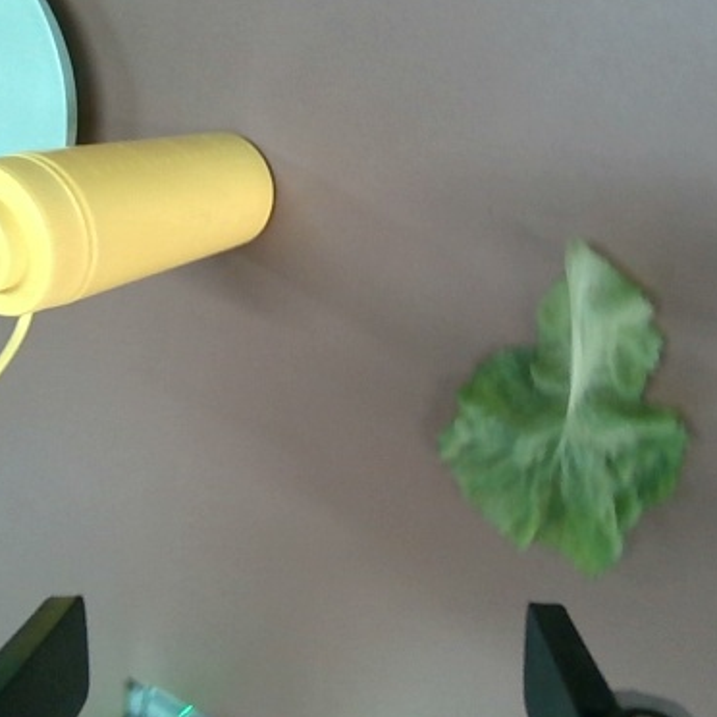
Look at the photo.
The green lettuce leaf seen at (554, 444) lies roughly 234 millimetres from the fingertips.
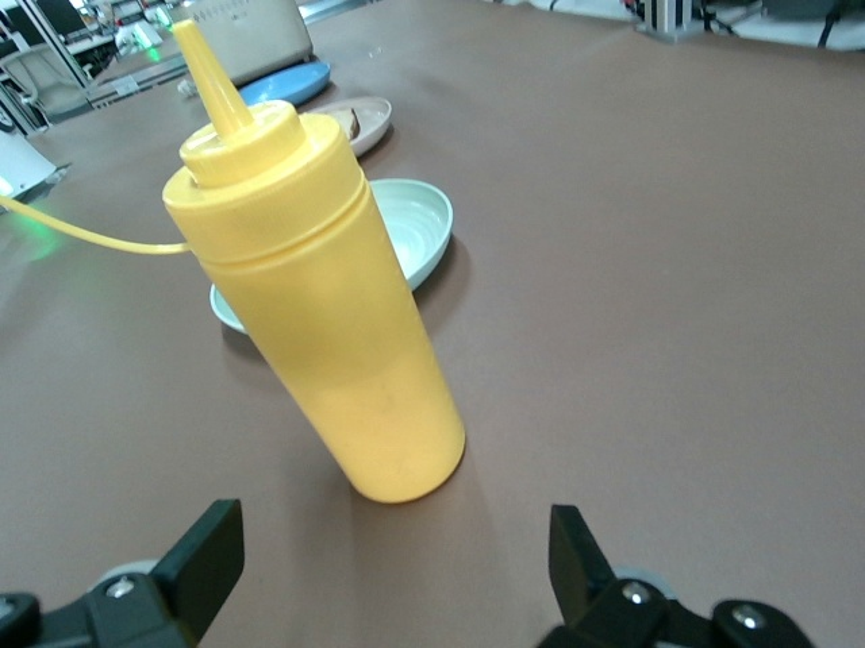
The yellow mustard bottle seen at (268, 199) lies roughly 103 millimetres from the fingertips.
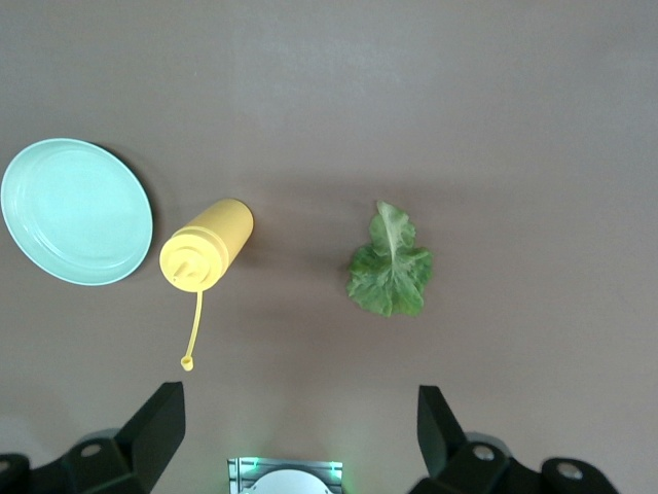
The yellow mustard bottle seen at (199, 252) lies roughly 255 millimetres from the fingertips.
